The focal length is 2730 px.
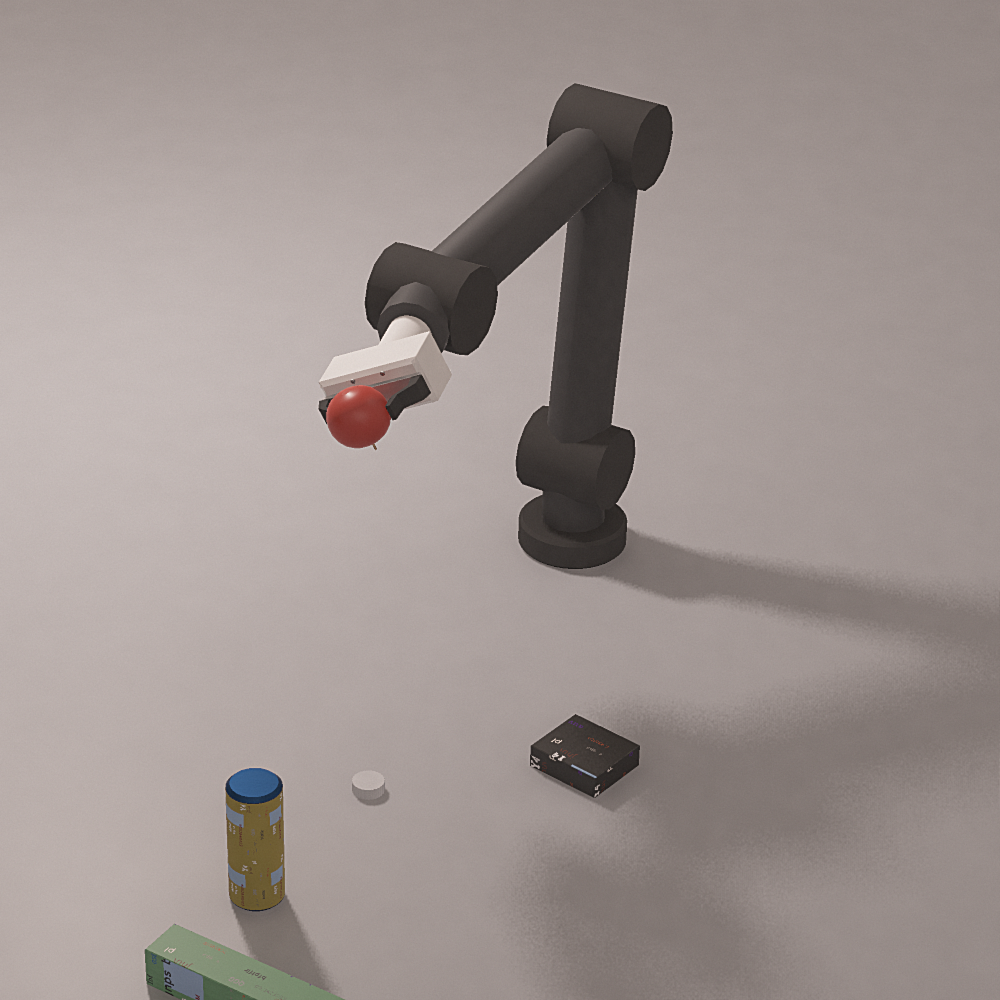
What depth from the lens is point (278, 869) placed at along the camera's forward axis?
100.54 inches

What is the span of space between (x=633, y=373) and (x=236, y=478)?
562mm

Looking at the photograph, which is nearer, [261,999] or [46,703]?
[261,999]

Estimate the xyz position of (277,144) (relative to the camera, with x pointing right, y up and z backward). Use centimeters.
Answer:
(-33.4, 53.3, -410.2)

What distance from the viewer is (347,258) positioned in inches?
148.56

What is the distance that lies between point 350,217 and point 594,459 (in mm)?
980

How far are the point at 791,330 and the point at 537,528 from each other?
2.193 feet

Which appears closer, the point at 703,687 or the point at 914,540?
the point at 703,687

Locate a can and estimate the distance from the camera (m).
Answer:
[255, 839], 2.521 m

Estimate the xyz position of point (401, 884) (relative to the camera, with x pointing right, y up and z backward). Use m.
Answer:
(-0.094, -0.367, -2.609)

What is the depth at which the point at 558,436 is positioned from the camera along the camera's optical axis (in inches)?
120.13

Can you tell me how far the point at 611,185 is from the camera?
9.577 feet

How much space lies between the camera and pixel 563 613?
9.909 ft

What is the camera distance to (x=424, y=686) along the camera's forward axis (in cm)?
289.3

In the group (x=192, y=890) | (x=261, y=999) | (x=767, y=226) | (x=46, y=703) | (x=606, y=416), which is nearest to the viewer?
(x=261, y=999)

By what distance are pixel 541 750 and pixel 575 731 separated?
48mm

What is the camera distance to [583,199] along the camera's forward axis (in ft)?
9.46

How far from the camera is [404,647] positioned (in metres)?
2.96
